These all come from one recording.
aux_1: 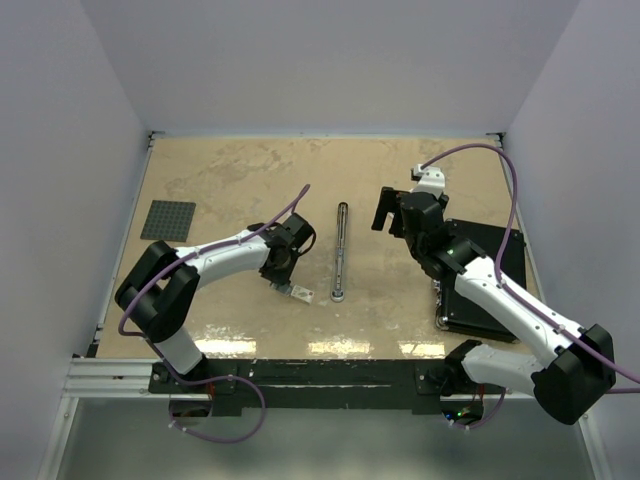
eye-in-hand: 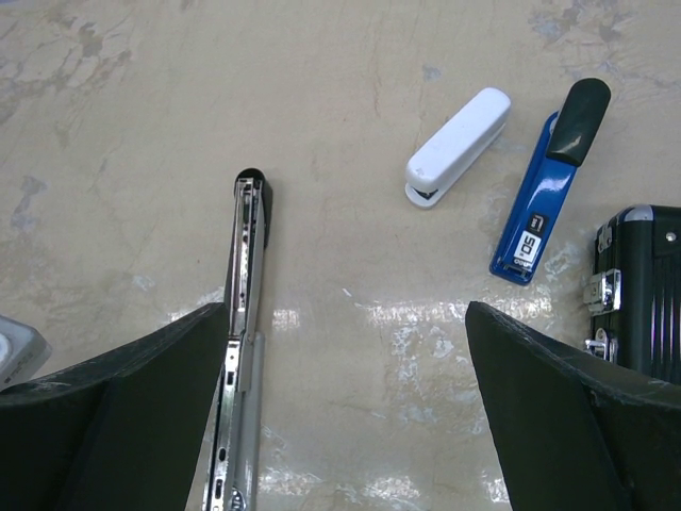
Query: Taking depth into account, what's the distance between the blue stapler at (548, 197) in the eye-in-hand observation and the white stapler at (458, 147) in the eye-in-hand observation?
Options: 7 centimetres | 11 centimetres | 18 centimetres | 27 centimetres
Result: 7 centimetres
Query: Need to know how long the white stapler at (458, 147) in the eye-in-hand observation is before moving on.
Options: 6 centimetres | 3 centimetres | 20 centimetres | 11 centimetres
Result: 11 centimetres
